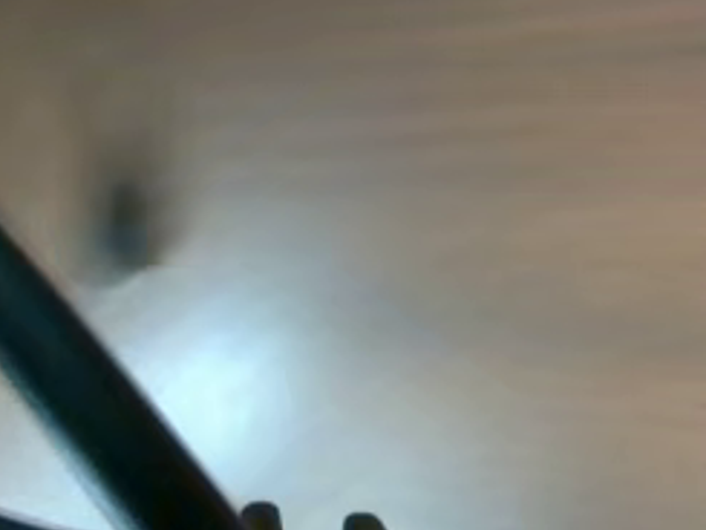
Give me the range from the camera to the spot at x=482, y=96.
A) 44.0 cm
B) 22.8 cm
B)

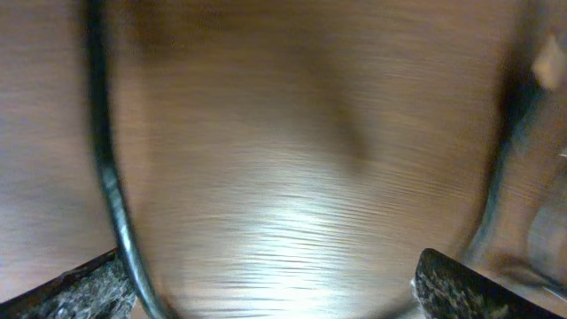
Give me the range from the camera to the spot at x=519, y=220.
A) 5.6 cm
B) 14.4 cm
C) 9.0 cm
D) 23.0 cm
B)

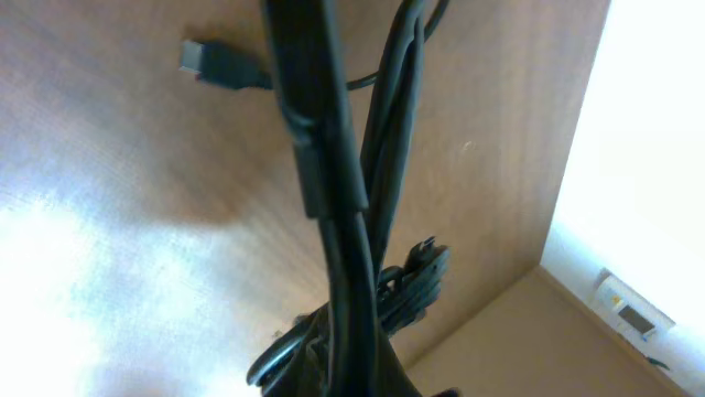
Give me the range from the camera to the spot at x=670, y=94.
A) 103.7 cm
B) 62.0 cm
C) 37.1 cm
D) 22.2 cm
C)

